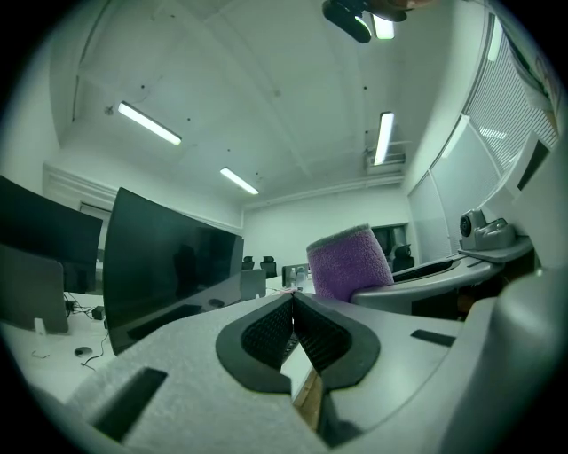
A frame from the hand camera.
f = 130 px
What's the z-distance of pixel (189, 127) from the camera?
The distance from the camera to pixel (189, 127) is 1.93 m.
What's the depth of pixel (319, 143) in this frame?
From where the picture was taken, pixel (319, 143) is about 2.66 m away.
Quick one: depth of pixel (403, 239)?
The estimated depth of pixel (403, 239) from the camera is 2.81 m.
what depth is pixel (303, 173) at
Pixel (303, 173) lies at roughly 3.58 m from the camera.
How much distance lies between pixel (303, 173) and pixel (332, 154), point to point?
Measured in 3D, the distance from pixel (303, 173) to pixel (332, 154) is 0.94 m.
